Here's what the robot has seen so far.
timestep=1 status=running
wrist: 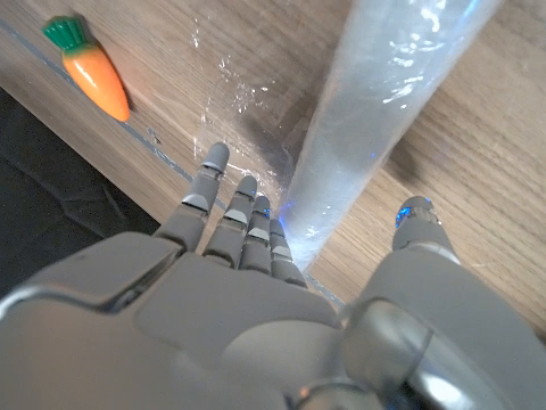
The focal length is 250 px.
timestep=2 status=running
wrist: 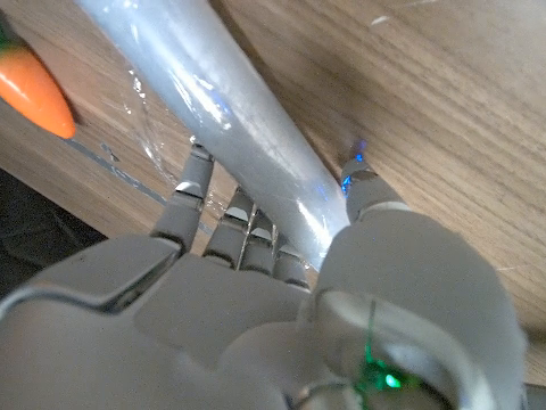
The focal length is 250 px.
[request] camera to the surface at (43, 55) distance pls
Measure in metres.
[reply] 0.212 m
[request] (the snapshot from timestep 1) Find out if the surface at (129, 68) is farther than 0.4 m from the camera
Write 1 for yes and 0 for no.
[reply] 0
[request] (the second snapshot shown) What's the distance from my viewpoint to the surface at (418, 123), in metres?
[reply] 0.118 m
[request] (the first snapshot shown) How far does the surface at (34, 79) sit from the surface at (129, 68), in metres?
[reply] 0.321 m
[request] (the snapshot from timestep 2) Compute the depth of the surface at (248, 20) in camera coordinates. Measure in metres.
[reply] 0.123 m
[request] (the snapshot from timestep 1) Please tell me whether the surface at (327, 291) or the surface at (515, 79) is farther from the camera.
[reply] the surface at (327, 291)
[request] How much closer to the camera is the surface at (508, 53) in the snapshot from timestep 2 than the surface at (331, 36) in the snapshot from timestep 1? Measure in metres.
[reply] 0.044 m
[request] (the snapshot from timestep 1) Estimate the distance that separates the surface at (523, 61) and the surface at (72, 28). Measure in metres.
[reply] 0.335 m
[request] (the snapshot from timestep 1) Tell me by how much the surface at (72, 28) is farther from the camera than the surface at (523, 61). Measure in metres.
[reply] 0.148 m
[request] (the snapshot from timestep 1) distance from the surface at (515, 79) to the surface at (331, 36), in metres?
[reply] 0.083 m
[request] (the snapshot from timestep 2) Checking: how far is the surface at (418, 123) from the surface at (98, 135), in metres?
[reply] 0.282 m
